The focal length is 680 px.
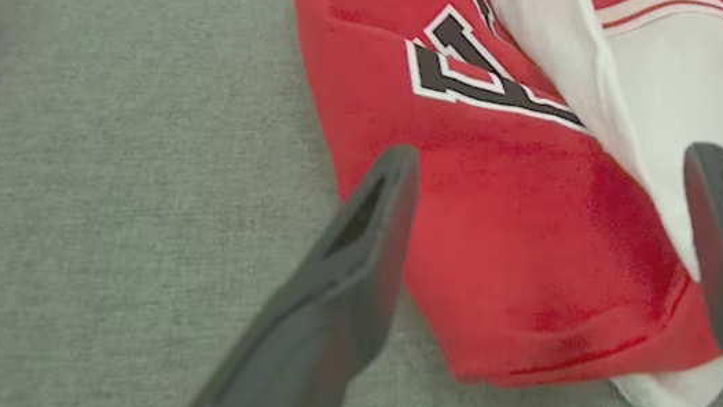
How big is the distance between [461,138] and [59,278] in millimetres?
102

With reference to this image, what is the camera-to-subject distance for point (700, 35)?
0.199 meters

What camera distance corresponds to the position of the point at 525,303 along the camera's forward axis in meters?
0.152

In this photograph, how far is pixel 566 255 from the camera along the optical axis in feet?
0.525

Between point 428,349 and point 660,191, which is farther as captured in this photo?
point 428,349

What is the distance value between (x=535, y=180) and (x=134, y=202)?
108 mm

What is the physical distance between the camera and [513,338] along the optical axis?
0.146 meters

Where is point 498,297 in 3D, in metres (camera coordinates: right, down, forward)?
(0.030, 0.021, 0.153)

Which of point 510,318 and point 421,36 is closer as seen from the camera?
point 510,318

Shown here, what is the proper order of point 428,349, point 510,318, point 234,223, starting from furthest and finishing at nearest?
point 234,223, point 428,349, point 510,318

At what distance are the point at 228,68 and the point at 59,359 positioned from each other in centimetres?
10.3

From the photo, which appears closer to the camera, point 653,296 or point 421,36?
point 653,296

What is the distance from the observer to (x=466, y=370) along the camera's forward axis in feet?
0.485

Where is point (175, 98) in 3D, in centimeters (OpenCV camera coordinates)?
(-5.7, -3.4, 22.9)

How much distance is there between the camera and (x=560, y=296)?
6.07 inches

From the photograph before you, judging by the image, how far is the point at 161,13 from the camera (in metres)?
0.262

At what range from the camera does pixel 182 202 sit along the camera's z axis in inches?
7.93

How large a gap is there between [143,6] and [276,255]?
12.7 cm

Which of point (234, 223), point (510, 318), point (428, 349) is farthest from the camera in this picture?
point (234, 223)

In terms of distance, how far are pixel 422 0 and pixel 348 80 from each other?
3.4 cm

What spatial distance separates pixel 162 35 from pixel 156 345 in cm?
12.0

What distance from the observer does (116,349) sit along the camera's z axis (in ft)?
0.579

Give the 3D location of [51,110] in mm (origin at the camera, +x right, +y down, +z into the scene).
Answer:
(-90, -29, 226)
